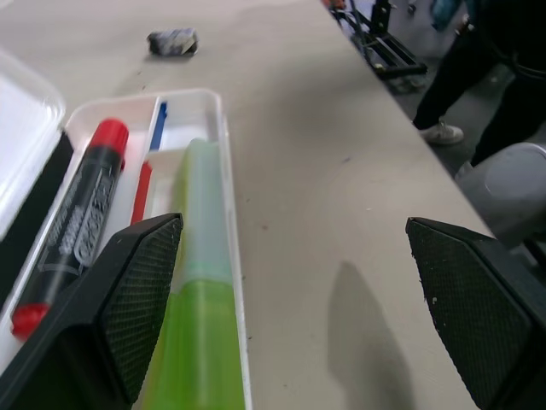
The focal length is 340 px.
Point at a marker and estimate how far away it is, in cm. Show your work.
Position in the image: (66, 254)
Endpoints: (54, 223), (98, 242)
Span in pixels = sqrt((98 - 54)^2 + (242 - 223)^2) = 48 px
True span ≈ 1.9 cm
Depth = focal length * true span / span in pixels = 340 * 1.9 / 48 = 13.5 cm
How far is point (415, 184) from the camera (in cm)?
17.1
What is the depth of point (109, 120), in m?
0.187
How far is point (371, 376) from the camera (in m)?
0.110
